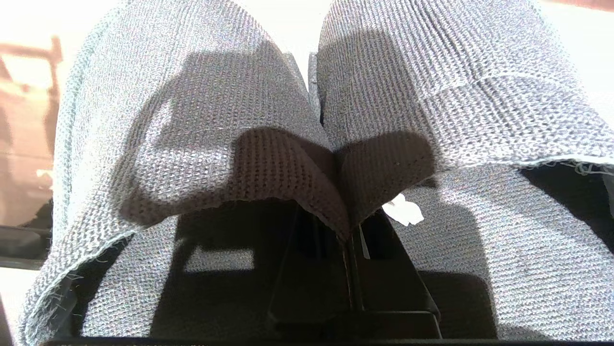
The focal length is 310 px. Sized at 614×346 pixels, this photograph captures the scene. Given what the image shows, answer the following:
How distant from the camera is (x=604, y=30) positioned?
445 millimetres

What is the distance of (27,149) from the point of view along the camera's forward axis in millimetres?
493

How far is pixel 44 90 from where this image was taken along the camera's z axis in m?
0.474

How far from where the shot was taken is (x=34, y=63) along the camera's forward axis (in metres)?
0.466

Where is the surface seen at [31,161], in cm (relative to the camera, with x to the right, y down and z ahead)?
(-44.3, -1.9, 49.6)

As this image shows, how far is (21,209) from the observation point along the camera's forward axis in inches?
20.14

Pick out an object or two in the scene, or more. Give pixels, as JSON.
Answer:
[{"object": "slippers", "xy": [192, 120]}]

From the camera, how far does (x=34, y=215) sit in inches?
20.24

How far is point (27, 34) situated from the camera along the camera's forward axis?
0.458 m

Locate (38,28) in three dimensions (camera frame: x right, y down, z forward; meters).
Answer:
(-0.396, -0.214, 0.456)

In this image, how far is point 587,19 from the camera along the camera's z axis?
443mm
